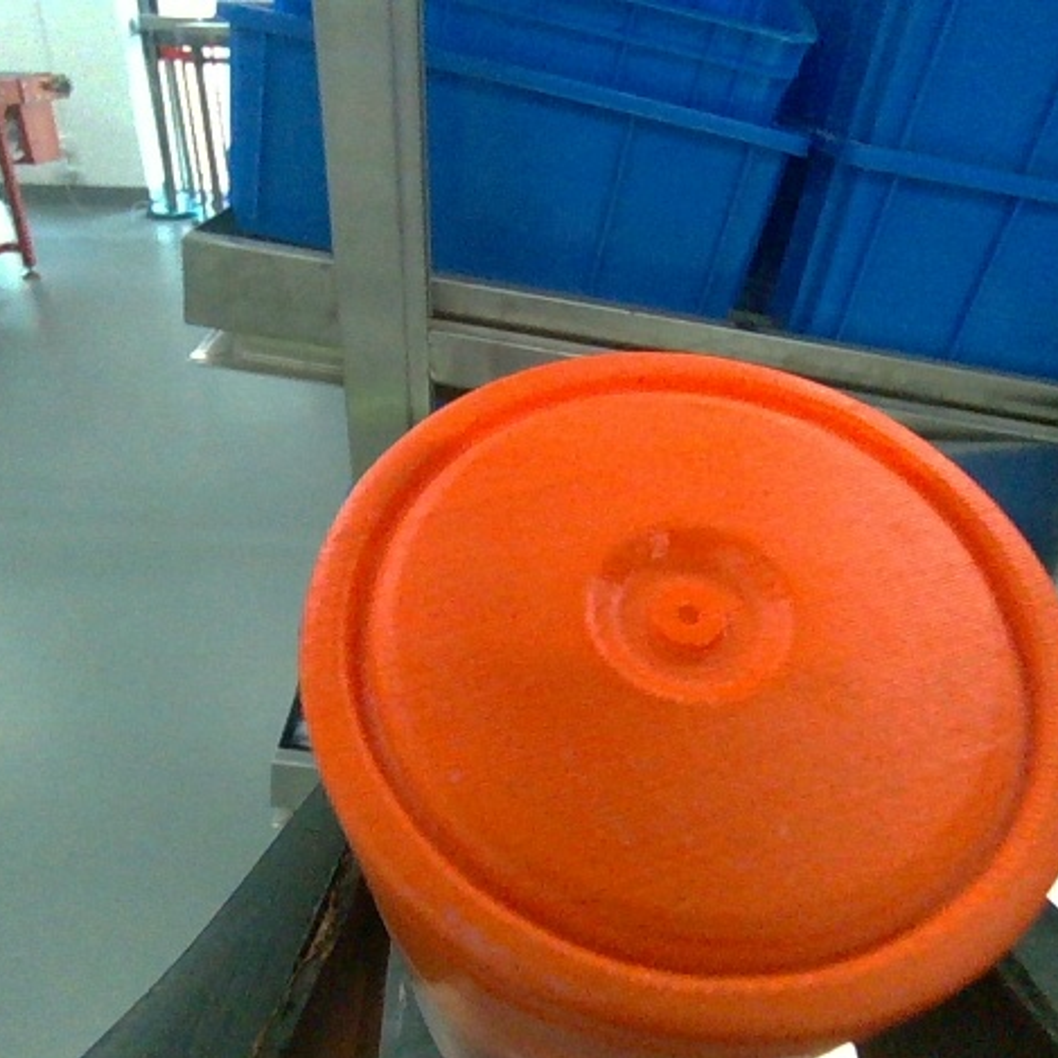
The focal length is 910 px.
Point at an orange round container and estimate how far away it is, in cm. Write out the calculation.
Pixel: (698, 704)
Edges: (355, 852), (1032, 555)
Size in pixels = sqrt((1032 - 355)^2 + (852 - 555)^2) = 739 px
Actual size: about 5.3 cm
Depth = focal length * actual size / size in pixels = 910 * 5.3 / 739 = 6.5 cm
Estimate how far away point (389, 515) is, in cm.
6.5
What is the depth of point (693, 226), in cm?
75.9
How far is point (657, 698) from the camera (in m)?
0.06
